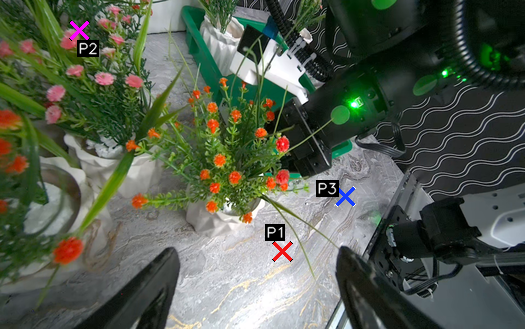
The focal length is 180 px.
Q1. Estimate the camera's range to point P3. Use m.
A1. 0.408

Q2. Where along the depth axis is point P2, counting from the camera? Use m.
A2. 0.142

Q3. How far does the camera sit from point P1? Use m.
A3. 0.283

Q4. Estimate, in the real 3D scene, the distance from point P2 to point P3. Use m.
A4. 0.459

